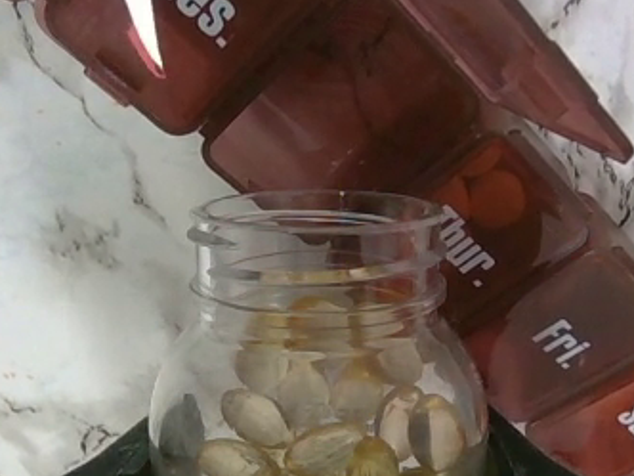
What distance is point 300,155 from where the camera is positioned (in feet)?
0.39

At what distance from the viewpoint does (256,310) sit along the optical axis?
99 mm

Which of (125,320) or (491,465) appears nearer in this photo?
(491,465)

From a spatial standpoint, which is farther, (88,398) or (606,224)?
(88,398)

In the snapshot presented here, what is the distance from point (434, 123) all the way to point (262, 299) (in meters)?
0.04

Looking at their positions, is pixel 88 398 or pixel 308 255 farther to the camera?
pixel 88 398

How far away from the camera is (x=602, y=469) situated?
0.493ft

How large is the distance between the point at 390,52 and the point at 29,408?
0.435 feet

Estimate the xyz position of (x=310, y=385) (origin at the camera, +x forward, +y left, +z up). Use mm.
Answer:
(95, 1, -19)

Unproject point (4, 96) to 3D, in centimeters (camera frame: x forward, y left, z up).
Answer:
(14.3, 5.7, 2.6)

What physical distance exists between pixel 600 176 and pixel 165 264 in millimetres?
90

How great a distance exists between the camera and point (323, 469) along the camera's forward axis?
0.09 metres

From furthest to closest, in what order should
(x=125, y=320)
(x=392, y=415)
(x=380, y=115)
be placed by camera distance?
(x=125, y=320) > (x=380, y=115) > (x=392, y=415)

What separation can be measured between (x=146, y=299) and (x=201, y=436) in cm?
7.3

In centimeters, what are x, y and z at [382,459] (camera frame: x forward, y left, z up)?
(9.3, -0.8, -2.8)

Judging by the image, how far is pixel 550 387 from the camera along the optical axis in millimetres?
140

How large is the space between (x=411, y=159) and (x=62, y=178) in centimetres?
7.2

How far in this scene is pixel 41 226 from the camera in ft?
0.52

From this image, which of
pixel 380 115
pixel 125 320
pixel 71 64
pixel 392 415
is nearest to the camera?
pixel 392 415

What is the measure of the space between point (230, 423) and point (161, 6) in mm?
58

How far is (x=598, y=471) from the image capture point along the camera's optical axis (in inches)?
5.93

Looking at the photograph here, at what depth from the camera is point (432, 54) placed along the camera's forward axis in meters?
0.11

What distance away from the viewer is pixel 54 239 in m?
0.16
